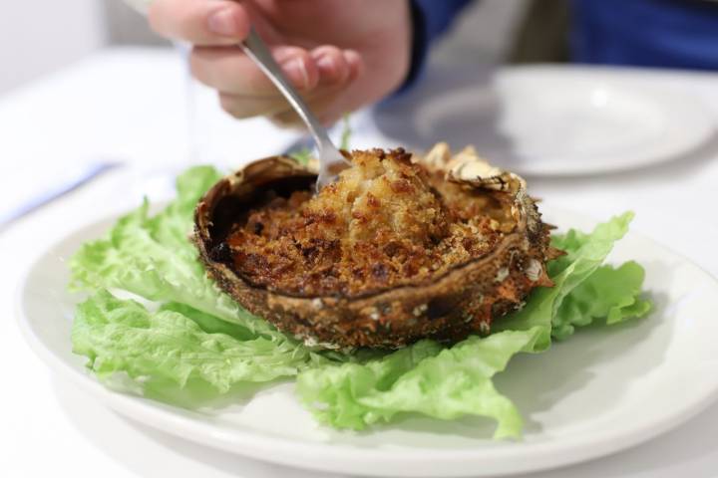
The depth at the surface at [409, 401] is 397 mm.
For the surface at [423, 207] versus the white plate at [550, 118], the deeper object is the white plate at [550, 118].
Measured from the camera, the surface at [279, 311] is 420 mm away.
Seen from the camera, the baked crab filling at [368, 229] lies at a depth of 438 mm.
From the lens, the crab shell at [391, 305] is about 407 mm away.
